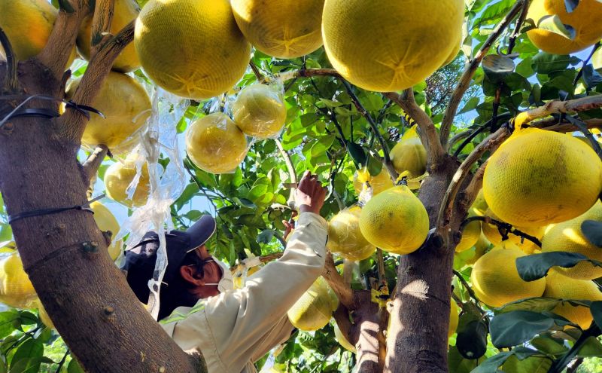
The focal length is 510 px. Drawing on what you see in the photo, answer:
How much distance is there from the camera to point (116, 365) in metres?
0.90

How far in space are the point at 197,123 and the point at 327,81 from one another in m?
0.69

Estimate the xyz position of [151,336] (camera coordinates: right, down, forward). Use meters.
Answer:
(-0.28, 0.28, 0.97)

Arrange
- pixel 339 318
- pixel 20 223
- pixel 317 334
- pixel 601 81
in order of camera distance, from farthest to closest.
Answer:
pixel 317 334, pixel 339 318, pixel 601 81, pixel 20 223

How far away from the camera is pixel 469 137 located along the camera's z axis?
189 centimetres

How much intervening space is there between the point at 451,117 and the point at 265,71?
98 cm

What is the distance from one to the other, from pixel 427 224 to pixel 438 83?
319 centimetres

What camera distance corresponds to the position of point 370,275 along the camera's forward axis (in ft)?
8.79

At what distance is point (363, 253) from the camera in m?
2.08

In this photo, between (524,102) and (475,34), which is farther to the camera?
(475,34)

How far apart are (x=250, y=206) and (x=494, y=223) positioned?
1.09 metres

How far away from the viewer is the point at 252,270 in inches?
102

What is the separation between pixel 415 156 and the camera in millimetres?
2074

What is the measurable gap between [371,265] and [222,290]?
33.9 inches

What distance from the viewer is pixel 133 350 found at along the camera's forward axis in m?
0.92

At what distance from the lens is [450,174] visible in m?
1.88

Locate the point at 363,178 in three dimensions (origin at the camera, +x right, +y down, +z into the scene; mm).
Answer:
(259, -34, 2123)

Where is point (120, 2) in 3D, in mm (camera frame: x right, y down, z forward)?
(-444, -451, 1263)

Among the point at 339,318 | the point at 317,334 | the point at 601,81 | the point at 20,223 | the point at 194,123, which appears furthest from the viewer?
the point at 317,334

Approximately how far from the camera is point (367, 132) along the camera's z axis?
248 cm

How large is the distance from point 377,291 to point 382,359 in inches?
11.9

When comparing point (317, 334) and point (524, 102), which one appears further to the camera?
point (317, 334)

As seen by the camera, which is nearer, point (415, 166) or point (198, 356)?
point (198, 356)
